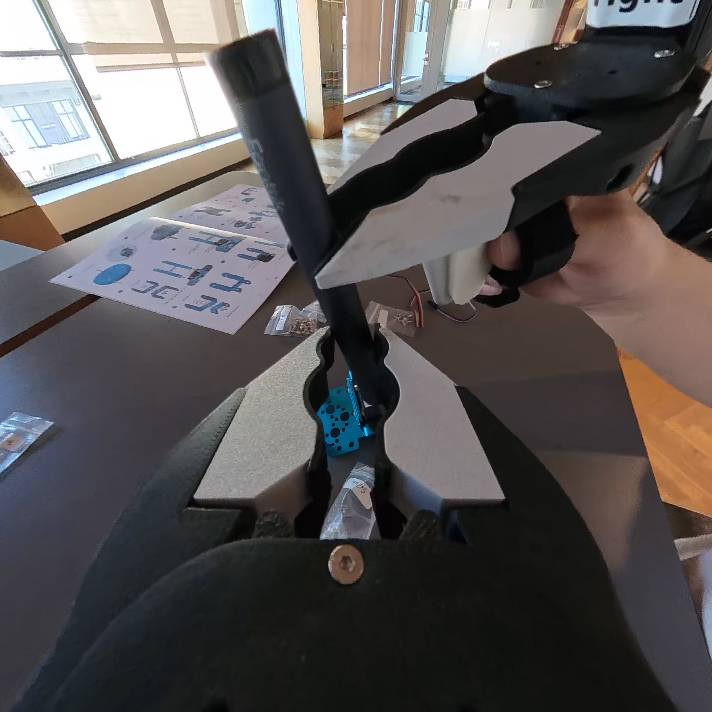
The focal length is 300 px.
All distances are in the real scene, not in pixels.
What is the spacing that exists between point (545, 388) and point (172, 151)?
4.707 meters

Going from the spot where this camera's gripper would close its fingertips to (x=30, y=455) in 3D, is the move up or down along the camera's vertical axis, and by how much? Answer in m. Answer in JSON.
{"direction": "down", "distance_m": 0.090}

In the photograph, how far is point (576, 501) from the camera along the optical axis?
0.212m

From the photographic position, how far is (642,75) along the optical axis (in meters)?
0.102

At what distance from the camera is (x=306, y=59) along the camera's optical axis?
15.203ft

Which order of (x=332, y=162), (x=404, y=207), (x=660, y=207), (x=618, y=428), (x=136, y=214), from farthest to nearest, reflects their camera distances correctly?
(x=332, y=162)
(x=660, y=207)
(x=136, y=214)
(x=618, y=428)
(x=404, y=207)

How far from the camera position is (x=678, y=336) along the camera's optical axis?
17.8cm

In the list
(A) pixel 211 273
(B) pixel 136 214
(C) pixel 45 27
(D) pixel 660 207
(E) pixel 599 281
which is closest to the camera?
(E) pixel 599 281

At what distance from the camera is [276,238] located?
1.557 feet

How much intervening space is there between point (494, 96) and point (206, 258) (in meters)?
0.397

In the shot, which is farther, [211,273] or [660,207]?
[660,207]

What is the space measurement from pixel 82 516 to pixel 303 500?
0.223m

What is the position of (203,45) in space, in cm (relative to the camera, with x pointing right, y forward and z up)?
(-179.7, 350.9, 364.8)

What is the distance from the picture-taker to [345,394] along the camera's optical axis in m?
0.259

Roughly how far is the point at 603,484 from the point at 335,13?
279.27 inches

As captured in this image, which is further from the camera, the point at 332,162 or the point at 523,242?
the point at 332,162

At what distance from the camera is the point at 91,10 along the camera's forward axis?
101.63 inches

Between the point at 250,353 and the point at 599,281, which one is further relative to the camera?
the point at 250,353

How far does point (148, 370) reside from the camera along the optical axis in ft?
0.945

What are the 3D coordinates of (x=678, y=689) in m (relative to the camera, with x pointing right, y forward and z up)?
(0.162, 0.150, -0.168)

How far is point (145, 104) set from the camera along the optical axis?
3.176m

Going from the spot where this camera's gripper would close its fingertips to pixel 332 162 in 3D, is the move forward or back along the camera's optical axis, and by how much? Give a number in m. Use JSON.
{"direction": "forward", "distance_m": 4.187}

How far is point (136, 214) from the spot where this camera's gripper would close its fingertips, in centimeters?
59.8

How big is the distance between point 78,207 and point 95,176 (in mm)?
532

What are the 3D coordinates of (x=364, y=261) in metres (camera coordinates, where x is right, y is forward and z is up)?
(0.003, 0.094, 0.030)

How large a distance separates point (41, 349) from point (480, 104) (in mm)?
425

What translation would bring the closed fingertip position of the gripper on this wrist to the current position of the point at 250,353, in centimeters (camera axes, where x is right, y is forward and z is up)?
(-10.8, 15.4, -1.1)
